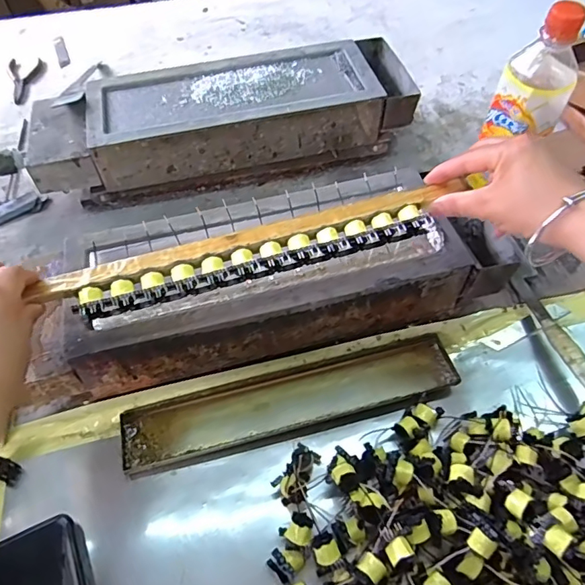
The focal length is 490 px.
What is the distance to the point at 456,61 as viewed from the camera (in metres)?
0.784

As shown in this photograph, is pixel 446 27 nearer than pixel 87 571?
No

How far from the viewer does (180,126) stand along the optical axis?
54.2 centimetres

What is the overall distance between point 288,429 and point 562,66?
444 millimetres

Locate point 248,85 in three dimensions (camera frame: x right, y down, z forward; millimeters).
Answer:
(-52, -244, 578)

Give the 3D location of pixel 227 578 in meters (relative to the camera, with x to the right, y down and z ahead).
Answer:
(-0.048, 0.213, 0.366)

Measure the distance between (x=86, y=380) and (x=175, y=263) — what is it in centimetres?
12.6

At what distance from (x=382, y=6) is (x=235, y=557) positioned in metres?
0.915

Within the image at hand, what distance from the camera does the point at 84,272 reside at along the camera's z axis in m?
0.370

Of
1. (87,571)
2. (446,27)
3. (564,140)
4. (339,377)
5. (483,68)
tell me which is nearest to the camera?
(87,571)

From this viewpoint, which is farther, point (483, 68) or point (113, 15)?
point (113, 15)

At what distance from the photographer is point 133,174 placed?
0.569 meters

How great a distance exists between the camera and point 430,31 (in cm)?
83.8

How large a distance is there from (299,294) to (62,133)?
359mm

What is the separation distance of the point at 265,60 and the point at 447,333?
0.401 metres

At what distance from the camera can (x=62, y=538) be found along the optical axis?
373mm

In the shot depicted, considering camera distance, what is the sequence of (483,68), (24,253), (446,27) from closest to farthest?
1. (24,253)
2. (483,68)
3. (446,27)

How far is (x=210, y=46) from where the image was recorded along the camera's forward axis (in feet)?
2.725

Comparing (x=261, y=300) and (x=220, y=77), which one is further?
(x=220, y=77)

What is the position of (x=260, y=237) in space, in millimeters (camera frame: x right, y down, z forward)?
(-25, -43, 384)

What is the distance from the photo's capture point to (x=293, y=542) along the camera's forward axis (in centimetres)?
35.7

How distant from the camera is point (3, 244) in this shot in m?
0.575

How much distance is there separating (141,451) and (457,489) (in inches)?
10.17
